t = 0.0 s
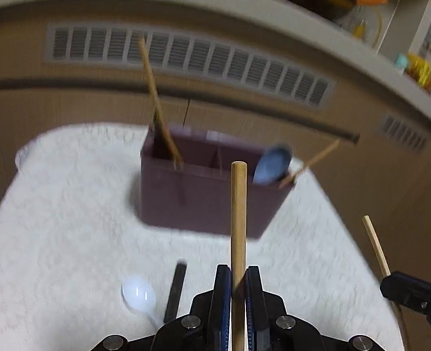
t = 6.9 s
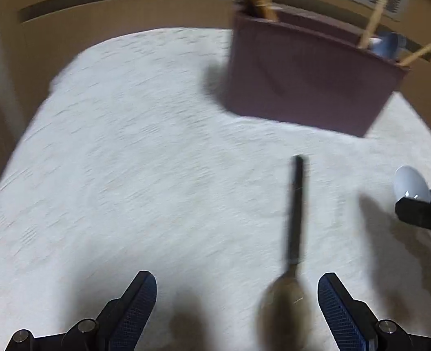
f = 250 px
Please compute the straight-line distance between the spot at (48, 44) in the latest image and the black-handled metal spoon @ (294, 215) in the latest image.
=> The spot at (48, 44) in the latest image and the black-handled metal spoon @ (294, 215) in the latest image sit about 0.503 m from each other.
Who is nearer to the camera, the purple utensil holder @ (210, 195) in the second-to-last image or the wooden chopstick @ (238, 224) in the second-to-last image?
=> Measured from the camera, the closer of the purple utensil holder @ (210, 195) in the second-to-last image and the wooden chopstick @ (238, 224) in the second-to-last image is the wooden chopstick.
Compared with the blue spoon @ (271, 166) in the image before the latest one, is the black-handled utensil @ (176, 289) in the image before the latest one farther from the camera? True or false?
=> false
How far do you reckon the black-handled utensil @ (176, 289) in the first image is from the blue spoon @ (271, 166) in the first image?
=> The estimated distance from the blue spoon @ (271, 166) in the first image to the black-handled utensil @ (176, 289) in the first image is 0.197 m.
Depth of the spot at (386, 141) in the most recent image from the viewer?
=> The camera sees the spot at (386, 141) in the most recent image at a depth of 0.266 m.
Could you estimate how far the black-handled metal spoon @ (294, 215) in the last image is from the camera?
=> The camera sees the black-handled metal spoon @ (294, 215) in the last image at a depth of 0.179 m.
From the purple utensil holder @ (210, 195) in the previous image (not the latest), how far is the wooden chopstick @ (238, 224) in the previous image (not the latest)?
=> Taking depth into account, the purple utensil holder @ (210, 195) in the previous image (not the latest) and the wooden chopstick @ (238, 224) in the previous image (not the latest) are 0.188 m apart.
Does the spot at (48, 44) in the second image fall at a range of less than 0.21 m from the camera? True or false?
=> false
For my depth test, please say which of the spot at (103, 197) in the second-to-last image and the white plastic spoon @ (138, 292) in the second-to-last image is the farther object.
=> In terms of distance to the camera, between the spot at (103, 197) in the second-to-last image and the white plastic spoon @ (138, 292) in the second-to-last image the larger belongs to the spot at (103, 197) in the second-to-last image.
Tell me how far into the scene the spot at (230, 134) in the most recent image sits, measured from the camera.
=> The camera sees the spot at (230, 134) in the most recent image at a depth of 0.231 m.
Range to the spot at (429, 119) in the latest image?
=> The depth of the spot at (429, 119) in the latest image is 0.525 m.
